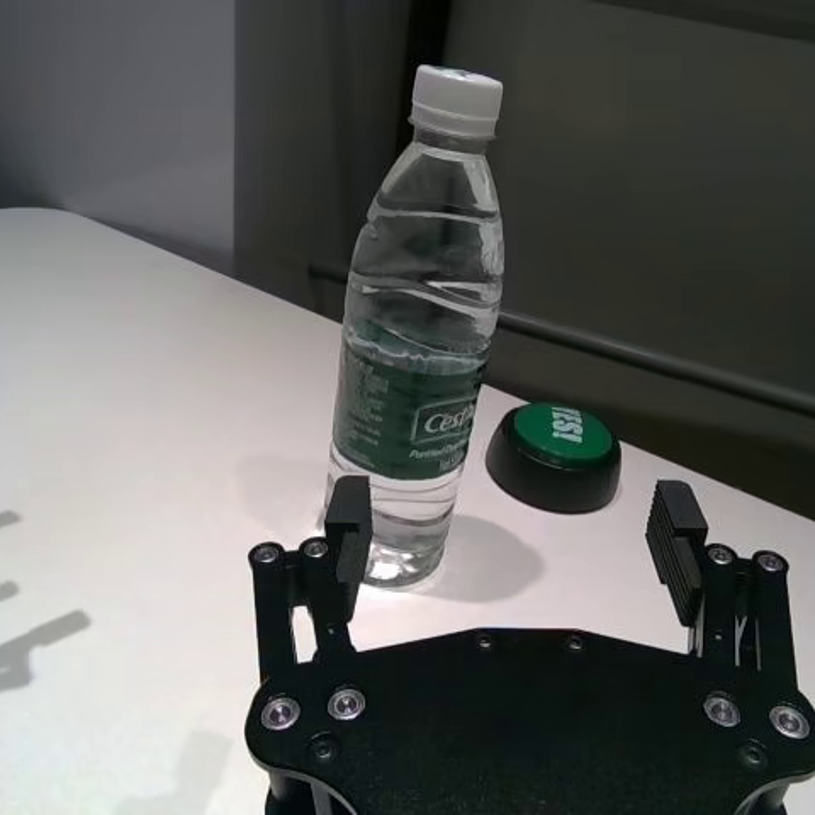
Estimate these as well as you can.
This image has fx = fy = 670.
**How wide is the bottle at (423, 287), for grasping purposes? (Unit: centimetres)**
It's about 5.7 centimetres across.

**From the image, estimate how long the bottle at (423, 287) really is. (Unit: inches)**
It comes to about 8.6 inches.

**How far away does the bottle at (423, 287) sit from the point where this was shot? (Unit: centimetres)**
Maybe 24.5 centimetres.

